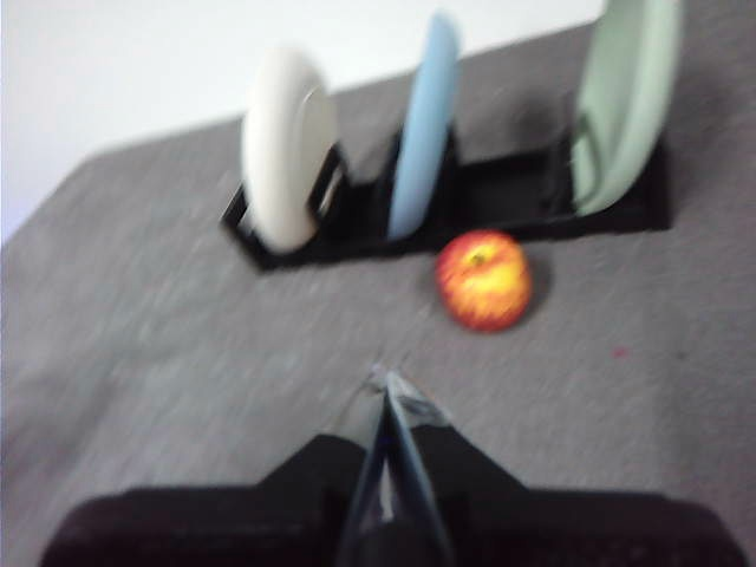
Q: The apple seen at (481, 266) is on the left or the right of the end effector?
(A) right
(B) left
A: A
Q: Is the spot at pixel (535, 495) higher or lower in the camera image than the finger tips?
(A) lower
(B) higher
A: A
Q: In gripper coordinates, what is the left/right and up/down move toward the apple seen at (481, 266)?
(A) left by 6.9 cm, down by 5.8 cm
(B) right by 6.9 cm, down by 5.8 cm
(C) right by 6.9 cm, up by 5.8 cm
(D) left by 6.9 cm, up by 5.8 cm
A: B
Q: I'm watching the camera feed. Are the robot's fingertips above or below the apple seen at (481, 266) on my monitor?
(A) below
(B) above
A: A
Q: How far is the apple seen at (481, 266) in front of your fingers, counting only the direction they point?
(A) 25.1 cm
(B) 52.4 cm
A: A
